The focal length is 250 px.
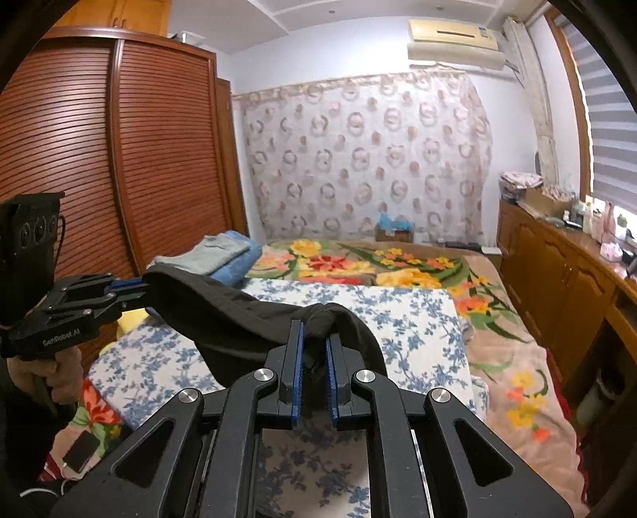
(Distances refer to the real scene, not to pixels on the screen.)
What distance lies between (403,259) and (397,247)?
19.6 cm

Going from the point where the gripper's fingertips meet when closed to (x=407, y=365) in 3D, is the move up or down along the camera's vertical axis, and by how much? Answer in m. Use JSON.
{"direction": "down", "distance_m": 0.115}

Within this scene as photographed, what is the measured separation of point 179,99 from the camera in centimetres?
93.3

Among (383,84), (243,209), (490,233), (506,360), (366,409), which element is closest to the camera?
(366,409)

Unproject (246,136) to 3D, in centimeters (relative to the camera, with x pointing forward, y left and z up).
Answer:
(216.0, 66.1, 128.1)

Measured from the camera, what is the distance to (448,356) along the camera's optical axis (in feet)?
1.059

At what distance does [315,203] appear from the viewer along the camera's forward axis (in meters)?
2.246

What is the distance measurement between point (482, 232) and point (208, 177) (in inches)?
85.98

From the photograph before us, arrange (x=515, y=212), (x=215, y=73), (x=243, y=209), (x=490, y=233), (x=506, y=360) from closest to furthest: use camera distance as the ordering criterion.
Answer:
1. (x=506, y=360)
2. (x=215, y=73)
3. (x=515, y=212)
4. (x=490, y=233)
5. (x=243, y=209)

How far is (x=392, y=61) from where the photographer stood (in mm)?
1469

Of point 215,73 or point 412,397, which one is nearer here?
point 412,397

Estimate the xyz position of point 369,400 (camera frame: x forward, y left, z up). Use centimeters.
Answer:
(7.0, -1.9, -4.4)

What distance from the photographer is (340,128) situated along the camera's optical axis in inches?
74.57

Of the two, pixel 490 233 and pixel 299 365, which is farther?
pixel 490 233

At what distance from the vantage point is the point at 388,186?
1.975 meters

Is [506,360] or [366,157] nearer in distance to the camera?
[506,360]

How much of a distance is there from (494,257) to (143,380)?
230.8 centimetres

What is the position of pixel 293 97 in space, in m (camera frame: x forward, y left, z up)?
(1.874, 0.171, 1.532)

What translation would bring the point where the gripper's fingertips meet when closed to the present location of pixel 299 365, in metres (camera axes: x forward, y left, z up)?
(-0.047, 0.005, 0.000)

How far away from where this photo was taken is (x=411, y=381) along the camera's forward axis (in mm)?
297

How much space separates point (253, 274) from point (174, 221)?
1.627 feet

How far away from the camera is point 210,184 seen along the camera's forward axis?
1282mm

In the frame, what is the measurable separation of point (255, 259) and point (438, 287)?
811 millimetres

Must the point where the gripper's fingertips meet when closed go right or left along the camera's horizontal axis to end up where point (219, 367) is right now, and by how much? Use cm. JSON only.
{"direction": "left", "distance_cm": 6.3}

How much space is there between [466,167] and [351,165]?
3.293 ft

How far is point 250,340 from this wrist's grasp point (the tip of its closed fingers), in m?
0.037

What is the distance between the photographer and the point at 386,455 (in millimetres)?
44
